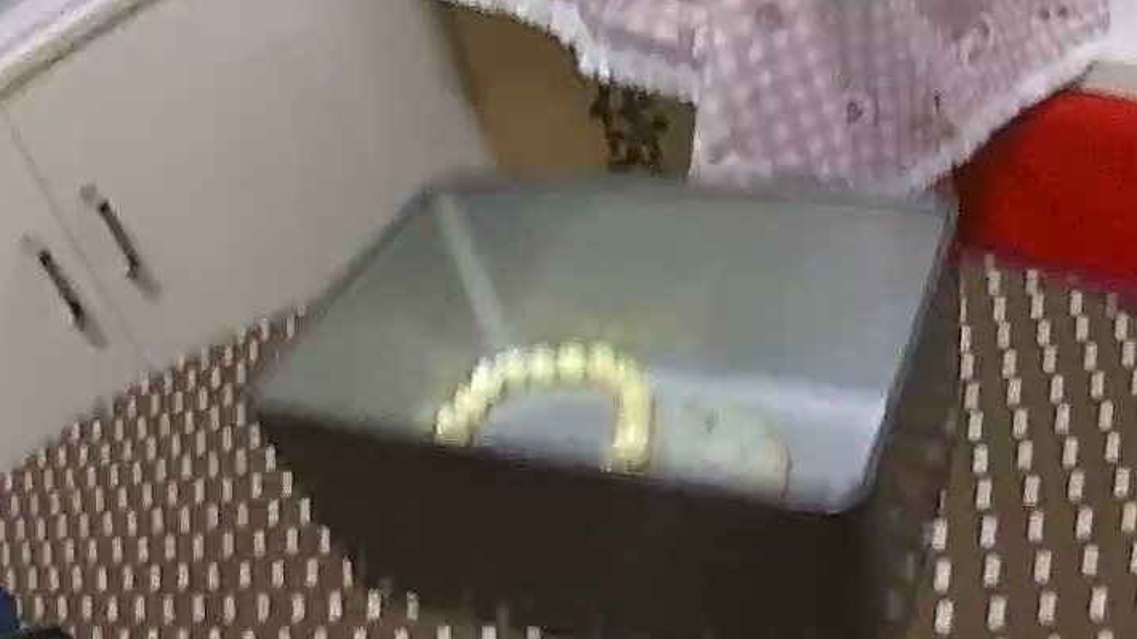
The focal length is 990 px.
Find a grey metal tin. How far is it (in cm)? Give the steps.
Pixel: (357, 375)
Edge pixels: (537, 628), (648, 178)
Apparent span = sqrt((648 - 537)^2 + (628 - 178)^2) = 463 px
Physical span: about 11.3 cm
Depth = focal length * physical span / apparent span = 990 * 11.3 / 463 = 24.2 cm
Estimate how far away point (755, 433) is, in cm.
25.5
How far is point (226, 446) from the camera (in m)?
0.316
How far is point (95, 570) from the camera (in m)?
0.284
